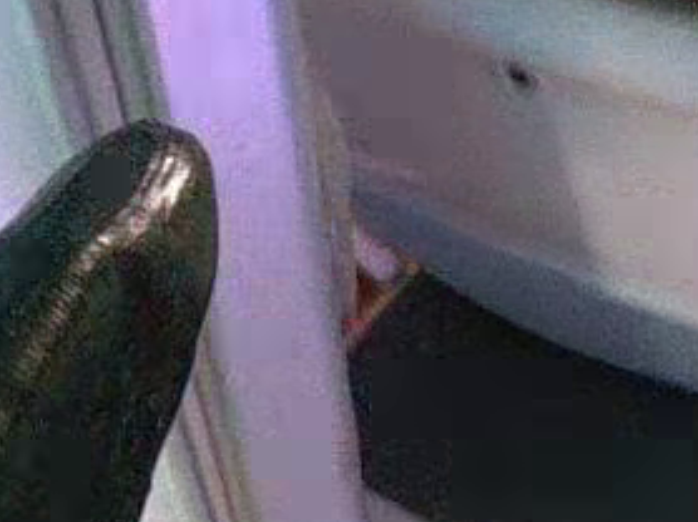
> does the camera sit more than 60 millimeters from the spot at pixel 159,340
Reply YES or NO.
YES
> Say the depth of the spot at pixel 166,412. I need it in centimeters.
It's 9.0 centimeters away.
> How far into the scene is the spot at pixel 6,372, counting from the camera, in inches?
I'd say 2.7 inches.
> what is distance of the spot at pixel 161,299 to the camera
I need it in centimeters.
I'd say 8.7 centimeters.
